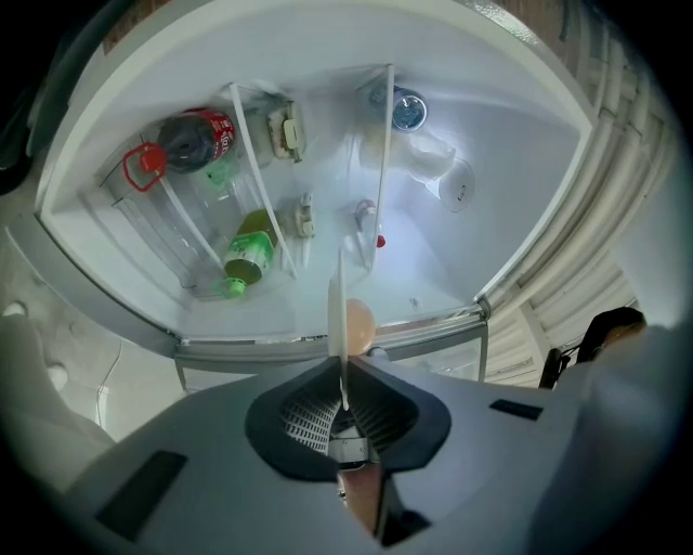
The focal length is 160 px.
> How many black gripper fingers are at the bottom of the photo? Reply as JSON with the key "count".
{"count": 2}
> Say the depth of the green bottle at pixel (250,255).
About 13.2 inches.
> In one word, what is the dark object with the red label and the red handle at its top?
Bottle
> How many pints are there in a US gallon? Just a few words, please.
Eight pints
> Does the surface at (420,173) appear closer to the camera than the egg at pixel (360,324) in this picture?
Nope.
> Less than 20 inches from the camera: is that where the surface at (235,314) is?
Yep.
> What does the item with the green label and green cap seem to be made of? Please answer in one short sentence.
It seems to be made of clear plastic.
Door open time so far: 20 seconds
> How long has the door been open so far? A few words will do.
20 seconds
